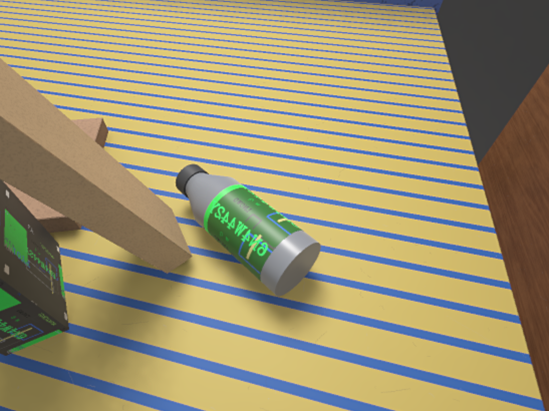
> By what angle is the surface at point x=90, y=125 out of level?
0 deg
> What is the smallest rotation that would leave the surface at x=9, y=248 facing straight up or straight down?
90 deg
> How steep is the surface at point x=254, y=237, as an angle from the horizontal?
32 deg
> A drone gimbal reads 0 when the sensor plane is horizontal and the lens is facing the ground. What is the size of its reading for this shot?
43 deg
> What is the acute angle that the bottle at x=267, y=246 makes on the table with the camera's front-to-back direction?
47 deg
